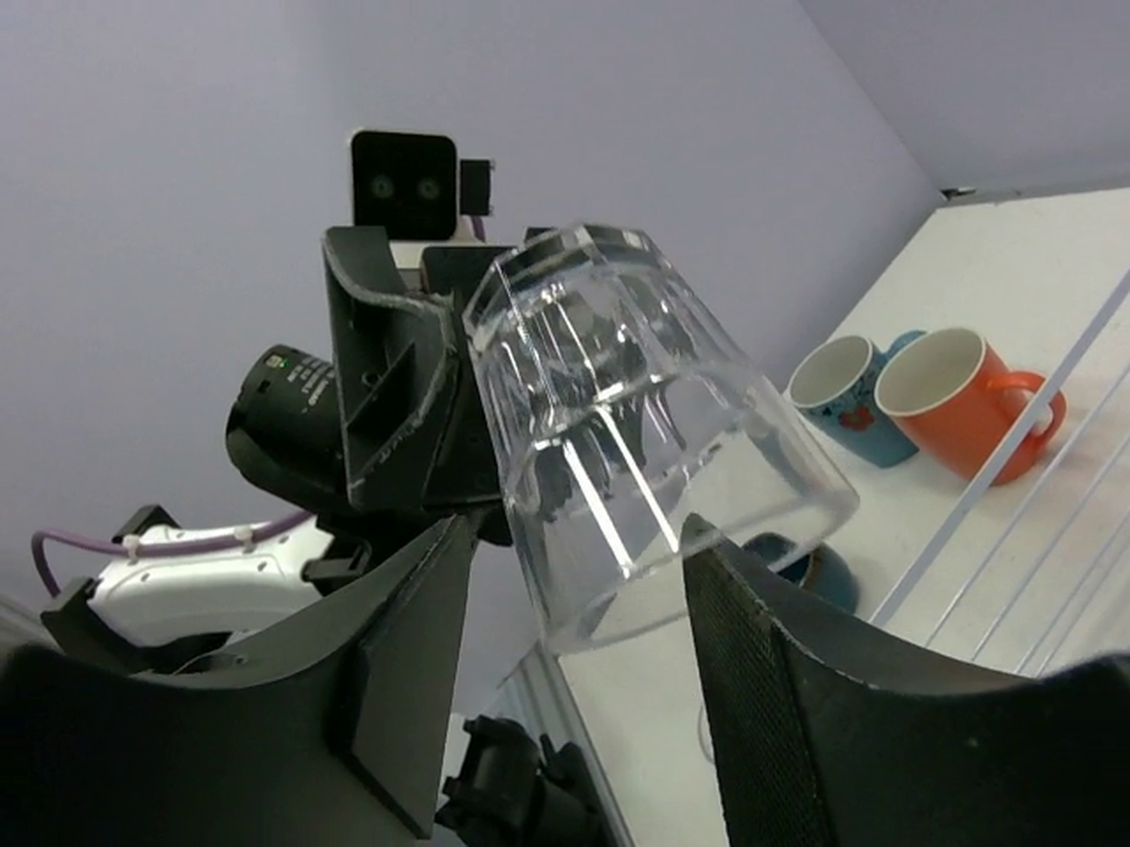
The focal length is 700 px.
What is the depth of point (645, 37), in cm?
72.4
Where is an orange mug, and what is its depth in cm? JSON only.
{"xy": [927, 378], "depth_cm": 51.5}
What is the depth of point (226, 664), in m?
0.071
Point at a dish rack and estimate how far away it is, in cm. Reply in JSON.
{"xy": [1030, 600], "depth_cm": 43.3}
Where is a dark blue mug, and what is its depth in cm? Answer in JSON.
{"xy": [834, 380], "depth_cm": 58.9}
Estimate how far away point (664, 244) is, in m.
0.782
